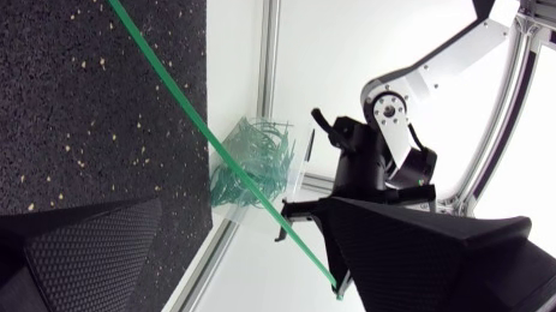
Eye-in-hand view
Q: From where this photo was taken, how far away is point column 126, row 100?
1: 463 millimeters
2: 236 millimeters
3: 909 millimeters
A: 2
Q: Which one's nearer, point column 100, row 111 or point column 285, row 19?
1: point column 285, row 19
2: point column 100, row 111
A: 2
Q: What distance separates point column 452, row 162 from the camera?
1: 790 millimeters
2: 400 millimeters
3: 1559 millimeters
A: 1
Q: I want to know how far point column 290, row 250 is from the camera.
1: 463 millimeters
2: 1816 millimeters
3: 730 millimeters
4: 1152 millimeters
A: 3
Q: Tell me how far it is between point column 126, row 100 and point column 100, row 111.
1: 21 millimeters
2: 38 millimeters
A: 2
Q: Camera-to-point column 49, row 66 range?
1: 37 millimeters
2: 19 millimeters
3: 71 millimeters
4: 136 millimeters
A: 4
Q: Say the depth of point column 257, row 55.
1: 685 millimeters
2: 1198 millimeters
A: 1
